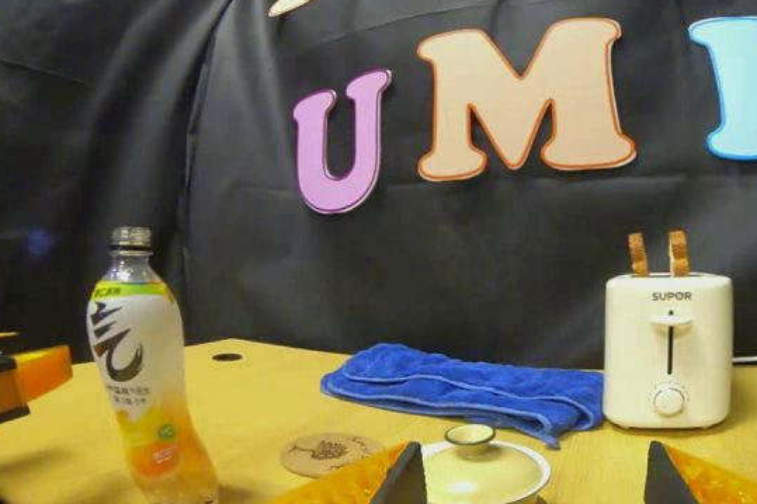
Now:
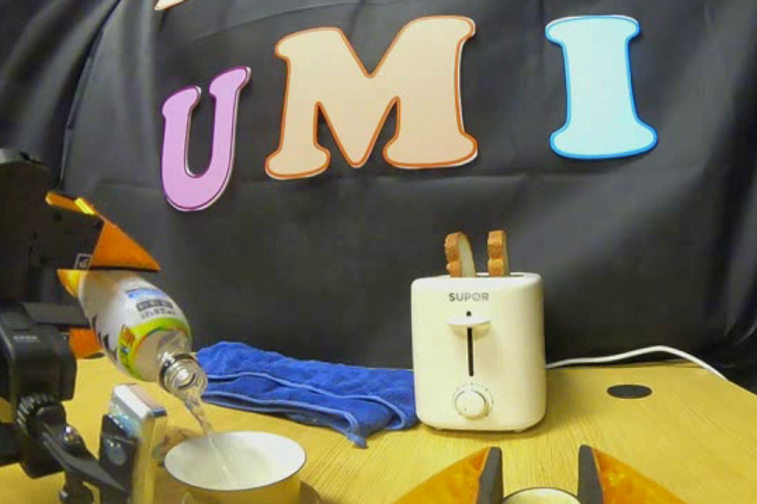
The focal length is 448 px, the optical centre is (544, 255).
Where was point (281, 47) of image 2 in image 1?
[424, 49]
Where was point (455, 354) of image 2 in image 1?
[655, 353]
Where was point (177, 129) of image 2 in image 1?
[313, 133]
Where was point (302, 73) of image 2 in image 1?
[450, 75]
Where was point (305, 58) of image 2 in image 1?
[451, 60]
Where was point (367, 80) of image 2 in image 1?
[518, 82]
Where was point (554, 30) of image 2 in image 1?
[697, 31]
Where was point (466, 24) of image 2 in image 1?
[612, 26]
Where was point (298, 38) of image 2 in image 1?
[440, 40]
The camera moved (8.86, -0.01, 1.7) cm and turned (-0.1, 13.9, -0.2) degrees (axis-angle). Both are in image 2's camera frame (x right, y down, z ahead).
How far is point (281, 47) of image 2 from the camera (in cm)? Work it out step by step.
In image 1: (424, 49)
Lens distortion: too large to triangulate
Depth by eye ≈ 68.0 cm
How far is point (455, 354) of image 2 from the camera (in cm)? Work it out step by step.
In image 1: (655, 353)
Lens distortion: too large to triangulate
Depth by eye ≈ 41.5 cm
